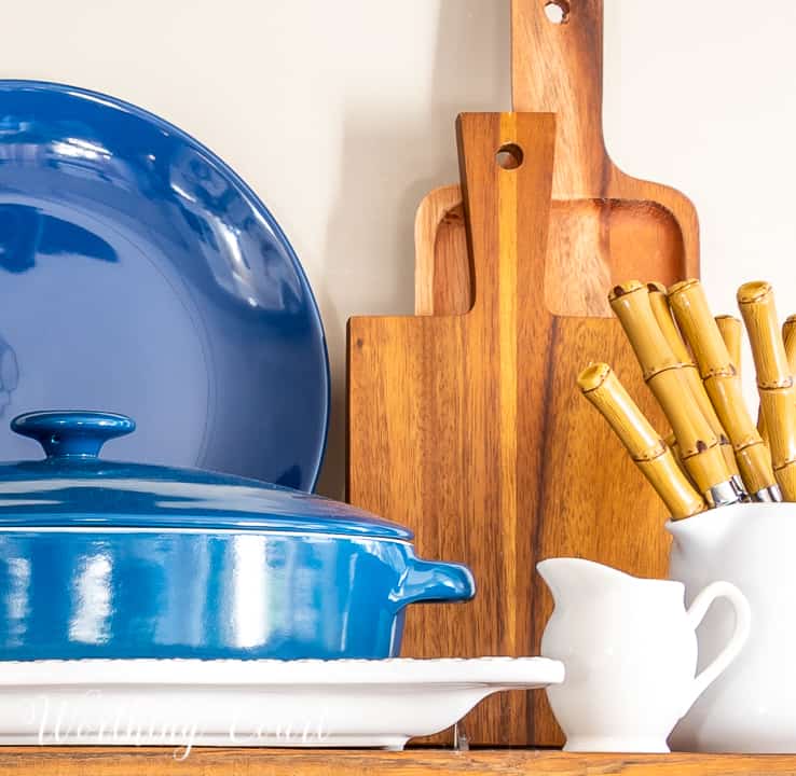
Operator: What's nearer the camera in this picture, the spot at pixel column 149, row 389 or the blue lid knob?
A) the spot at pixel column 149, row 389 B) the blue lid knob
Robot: B) the blue lid knob
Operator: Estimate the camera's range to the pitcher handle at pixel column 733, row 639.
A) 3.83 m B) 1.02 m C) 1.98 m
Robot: B) 1.02 m
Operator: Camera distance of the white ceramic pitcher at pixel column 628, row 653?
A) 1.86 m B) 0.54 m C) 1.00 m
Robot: C) 1.00 m
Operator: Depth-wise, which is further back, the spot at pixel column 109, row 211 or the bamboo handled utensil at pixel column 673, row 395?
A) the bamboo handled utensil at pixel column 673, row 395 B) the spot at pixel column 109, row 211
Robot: B) the spot at pixel column 109, row 211
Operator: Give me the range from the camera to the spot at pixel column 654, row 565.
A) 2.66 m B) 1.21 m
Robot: B) 1.21 m
